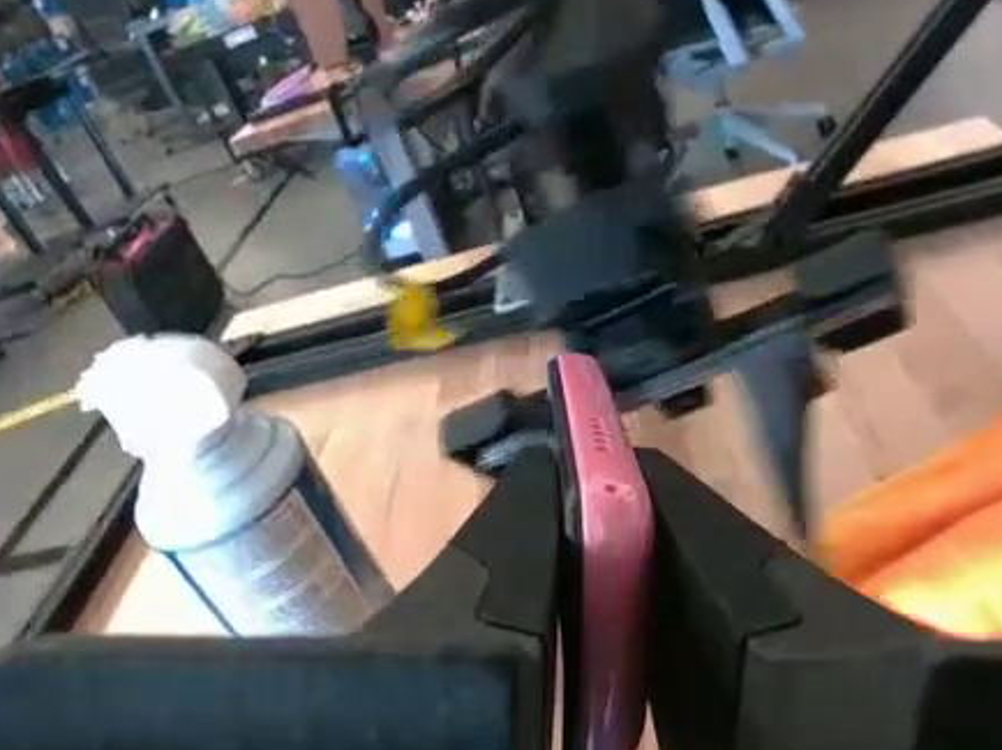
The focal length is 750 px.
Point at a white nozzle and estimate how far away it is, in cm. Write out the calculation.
Pixel: (165, 381)
Edge pixels: (116, 342), (209, 435)
Apparent size = √((209 - 116)² + (435 - 342)²) = 132 px
True size ≈ 4.6 cm
Depth = focal length × true size / apparent size = 750 × 4.6 / 132 = 26.1 cm
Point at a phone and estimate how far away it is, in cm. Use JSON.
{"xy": [606, 492], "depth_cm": 8.1}
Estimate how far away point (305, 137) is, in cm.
199.1
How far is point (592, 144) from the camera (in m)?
0.276
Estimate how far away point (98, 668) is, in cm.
3.4
